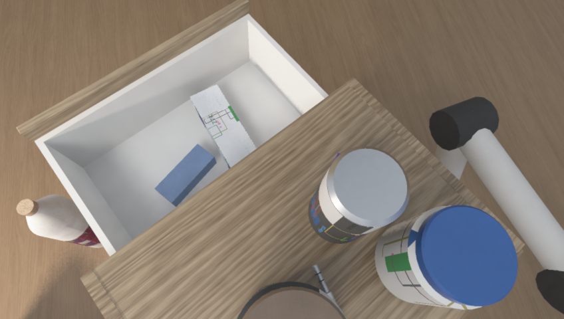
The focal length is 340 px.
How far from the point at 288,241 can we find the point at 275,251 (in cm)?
1.8

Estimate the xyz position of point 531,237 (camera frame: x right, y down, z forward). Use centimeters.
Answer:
(46.3, 14.5, 62.2)

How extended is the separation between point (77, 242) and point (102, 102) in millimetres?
506

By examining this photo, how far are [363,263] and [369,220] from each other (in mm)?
128

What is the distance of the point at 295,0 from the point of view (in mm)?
1243

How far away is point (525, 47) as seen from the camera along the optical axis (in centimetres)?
123.0

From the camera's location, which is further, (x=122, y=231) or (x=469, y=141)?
(x=469, y=141)

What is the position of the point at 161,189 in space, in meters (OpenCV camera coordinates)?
(-0.175, 0.043, 0.486)

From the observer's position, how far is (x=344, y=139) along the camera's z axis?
0.407 metres

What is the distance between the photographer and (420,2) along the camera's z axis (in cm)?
127.7

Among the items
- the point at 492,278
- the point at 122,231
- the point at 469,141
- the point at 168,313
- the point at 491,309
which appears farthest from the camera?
the point at 491,309

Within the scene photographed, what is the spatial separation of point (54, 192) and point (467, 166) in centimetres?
122.8

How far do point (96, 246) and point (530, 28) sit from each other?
1.640 m

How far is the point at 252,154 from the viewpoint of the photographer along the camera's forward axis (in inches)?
15.48

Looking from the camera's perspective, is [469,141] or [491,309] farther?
[491,309]

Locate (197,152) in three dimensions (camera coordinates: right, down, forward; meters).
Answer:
(-0.129, -0.011, 0.509)

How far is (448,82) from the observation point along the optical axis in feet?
3.796

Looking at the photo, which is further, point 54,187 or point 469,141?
point 54,187

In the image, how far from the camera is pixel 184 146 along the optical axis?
542 millimetres

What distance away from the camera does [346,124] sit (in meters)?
0.414

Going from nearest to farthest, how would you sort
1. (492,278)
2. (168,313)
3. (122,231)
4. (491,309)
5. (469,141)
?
(492,278) → (168,313) → (122,231) → (469,141) → (491,309)

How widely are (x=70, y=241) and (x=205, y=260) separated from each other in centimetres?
59.0

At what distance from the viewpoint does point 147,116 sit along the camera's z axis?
1.736 feet
